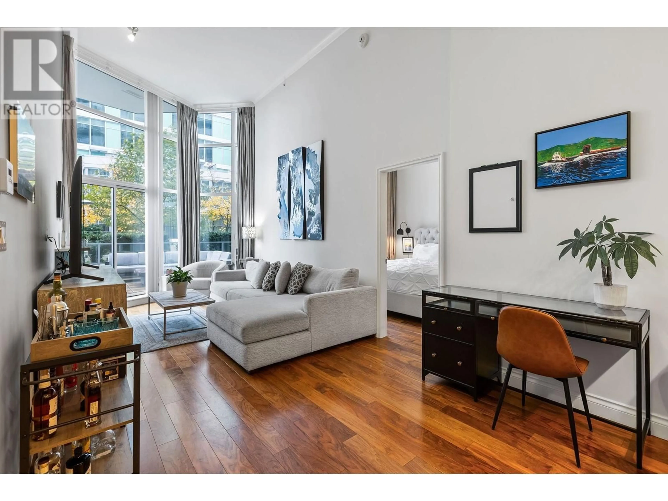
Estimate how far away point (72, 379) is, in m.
1.716
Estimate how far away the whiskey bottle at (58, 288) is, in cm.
169.6
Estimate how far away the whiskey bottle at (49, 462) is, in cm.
144.7
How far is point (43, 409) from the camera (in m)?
1.315
